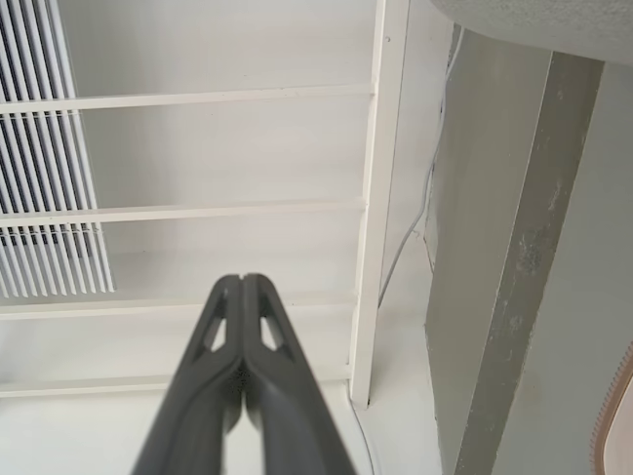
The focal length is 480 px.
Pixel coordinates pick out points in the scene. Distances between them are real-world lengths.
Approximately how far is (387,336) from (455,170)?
1.302 ft

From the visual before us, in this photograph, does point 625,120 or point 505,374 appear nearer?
point 625,120

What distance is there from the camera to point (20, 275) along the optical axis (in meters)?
0.86

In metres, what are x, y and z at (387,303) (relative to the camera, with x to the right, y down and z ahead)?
(0.165, 0.151, 1.138)

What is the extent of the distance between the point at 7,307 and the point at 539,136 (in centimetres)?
96.5

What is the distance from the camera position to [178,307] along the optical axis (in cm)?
87.4

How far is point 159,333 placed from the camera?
1.04 metres

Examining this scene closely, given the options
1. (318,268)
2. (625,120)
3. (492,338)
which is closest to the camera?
(625,120)

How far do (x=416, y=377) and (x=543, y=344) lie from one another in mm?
335

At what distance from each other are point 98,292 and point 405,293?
0.69 m

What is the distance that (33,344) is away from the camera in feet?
3.23

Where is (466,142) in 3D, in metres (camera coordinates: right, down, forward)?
(0.263, -0.167, 0.898)

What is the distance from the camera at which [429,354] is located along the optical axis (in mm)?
1100

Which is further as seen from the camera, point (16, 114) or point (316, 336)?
point (316, 336)

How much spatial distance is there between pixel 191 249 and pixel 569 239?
73.3 centimetres

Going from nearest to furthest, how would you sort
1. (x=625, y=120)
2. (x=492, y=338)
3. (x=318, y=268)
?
(x=625, y=120)
(x=492, y=338)
(x=318, y=268)

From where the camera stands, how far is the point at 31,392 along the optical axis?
3.108 feet

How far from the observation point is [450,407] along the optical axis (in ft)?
3.29

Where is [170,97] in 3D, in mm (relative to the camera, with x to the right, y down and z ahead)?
(-226, -224, 732)

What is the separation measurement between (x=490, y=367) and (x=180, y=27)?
2.781ft

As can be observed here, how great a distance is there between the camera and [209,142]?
3.328 ft

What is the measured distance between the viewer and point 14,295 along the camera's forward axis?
0.88m
